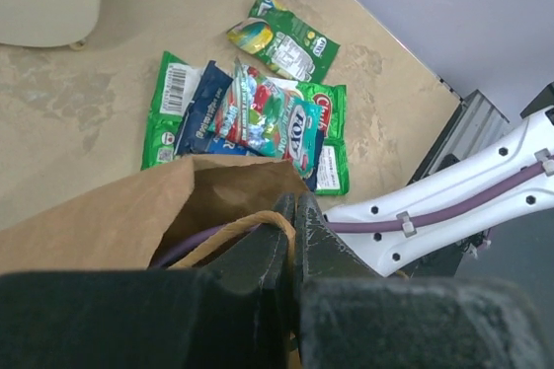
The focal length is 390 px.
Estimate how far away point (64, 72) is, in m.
0.503
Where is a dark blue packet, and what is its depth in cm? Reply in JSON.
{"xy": [194, 137], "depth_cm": 48.5}
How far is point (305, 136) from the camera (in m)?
0.591
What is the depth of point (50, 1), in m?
0.413
